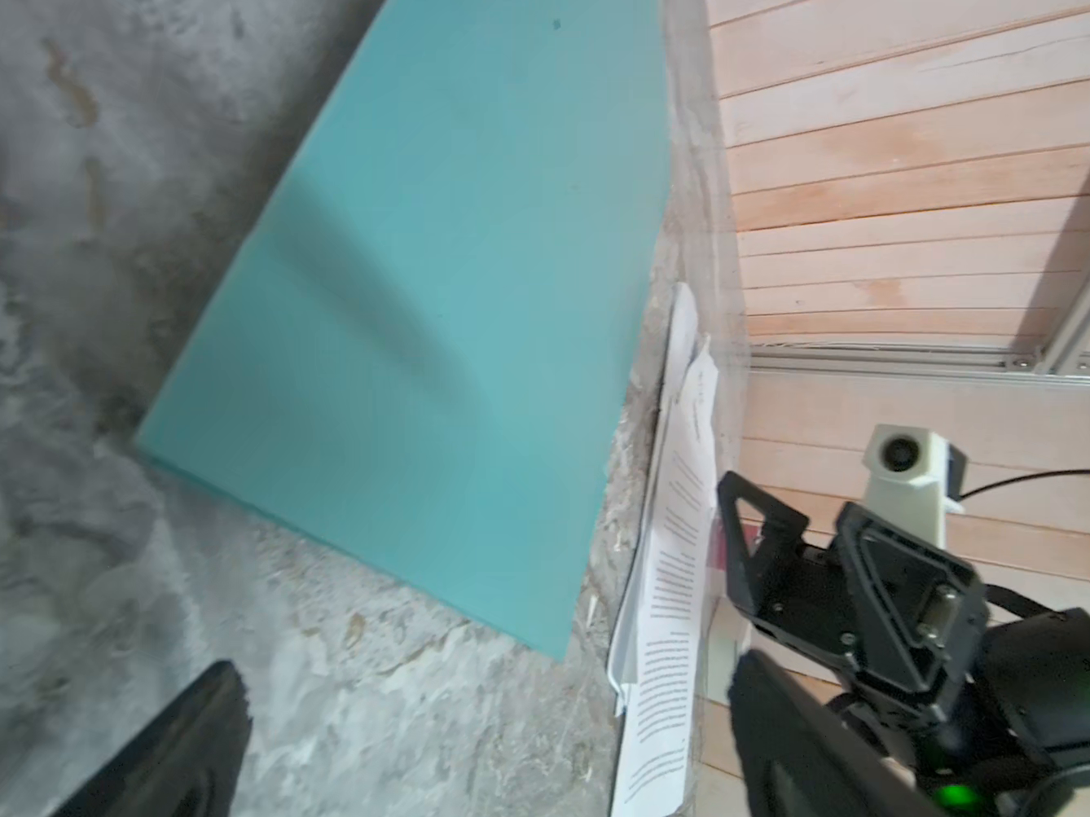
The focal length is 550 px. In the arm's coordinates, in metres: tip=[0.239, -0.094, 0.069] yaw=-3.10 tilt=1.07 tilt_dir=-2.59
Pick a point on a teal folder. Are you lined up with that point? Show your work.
Teal folder: pixel (391, 395)
Spot straight below the gripper: (265, 611)
Gap right in the picture ≈ 0.027 m
Gap up in the picture ≈ 0.045 m
Picture right, in the arm's axes = (cos(yaw), sin(yaw)) = (cos(-3.10), sin(-3.10)) = (-0.999, -0.042)
Picture up, in the arm's axes = (-sin(yaw), cos(yaw)) = (0.042, -0.999)
Move = gap right * picture right + gap up * picture up = 0.027 * (-0.999, -0.042) + 0.045 * (0.042, -0.999) = (-0.025, -0.046) m
New position = tip + move = (0.239, -0.094) + (-0.025, -0.046) = (0.214, -0.140) m
Distance to move = sqrt((-0.025)^2 + (-0.046)^2) = 0.052 m
Lined up (within 0.02 m)? 0.052 >= 0.02, so no
